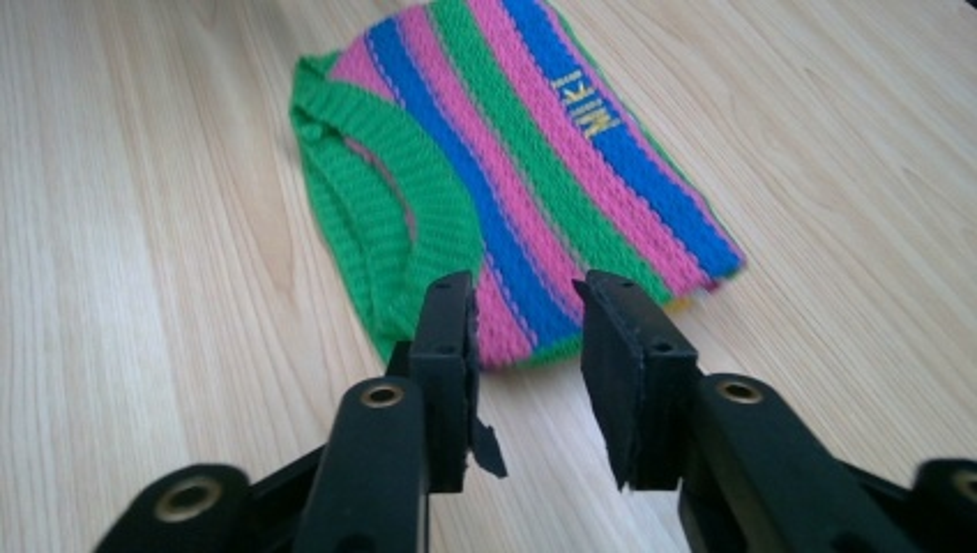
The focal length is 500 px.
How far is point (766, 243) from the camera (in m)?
0.214
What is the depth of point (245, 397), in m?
0.153
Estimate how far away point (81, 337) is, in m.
0.154
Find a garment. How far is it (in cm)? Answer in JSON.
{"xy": [489, 171], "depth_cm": 18.6}
